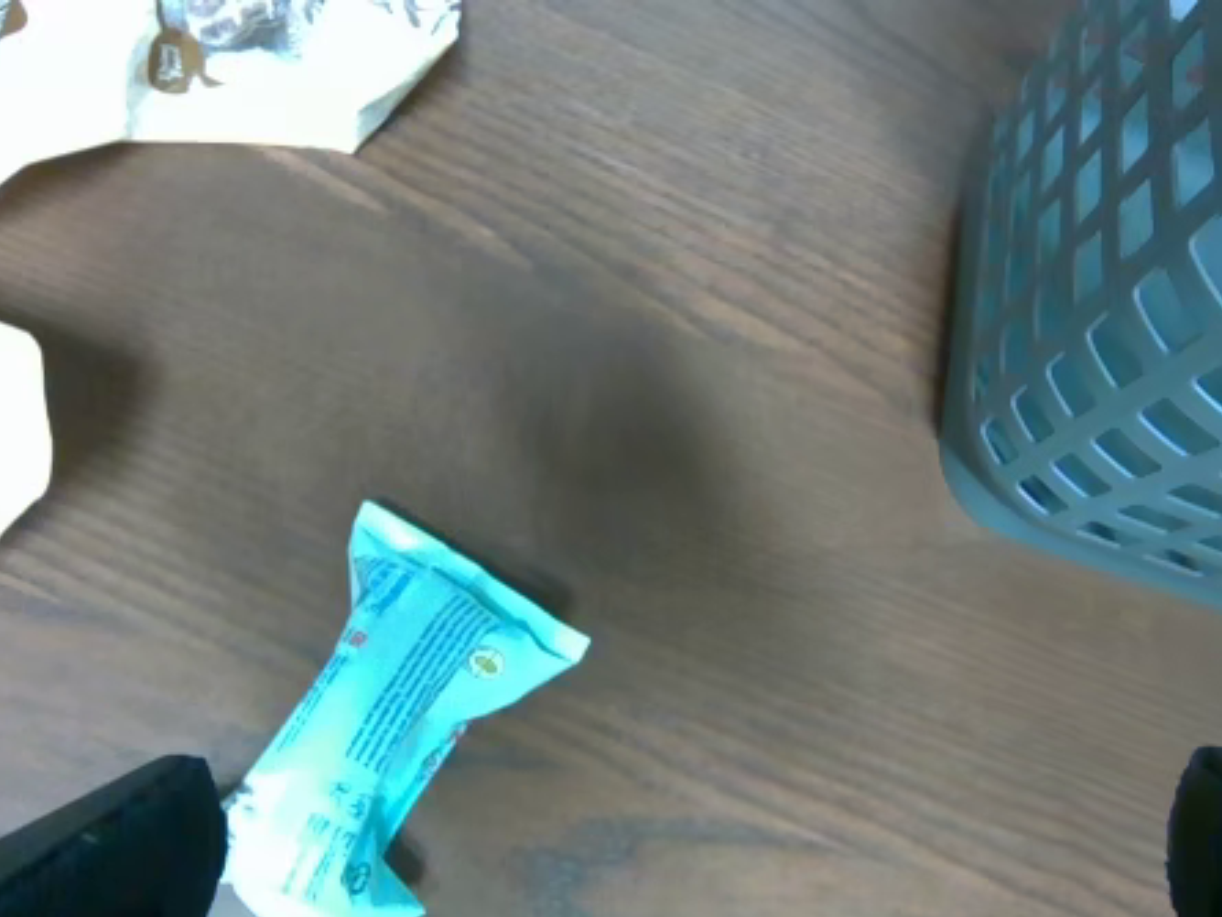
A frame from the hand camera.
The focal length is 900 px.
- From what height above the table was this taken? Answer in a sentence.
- It's 0.302 m up.
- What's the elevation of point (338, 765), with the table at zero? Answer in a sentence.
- It's 0.046 m up.
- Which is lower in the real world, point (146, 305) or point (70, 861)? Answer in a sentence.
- Point (146, 305) is lower.
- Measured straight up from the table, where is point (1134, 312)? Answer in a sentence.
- Its height is 0.131 m.
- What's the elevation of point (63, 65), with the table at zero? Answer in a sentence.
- Its height is 0.034 m.
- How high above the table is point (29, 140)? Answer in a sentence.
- It's 0.028 m up.
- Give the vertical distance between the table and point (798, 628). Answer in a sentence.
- Its height is 0.000 m.
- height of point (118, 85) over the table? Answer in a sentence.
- It's 0.024 m up.
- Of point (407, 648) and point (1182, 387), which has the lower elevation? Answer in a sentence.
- Point (407, 648) is lower.
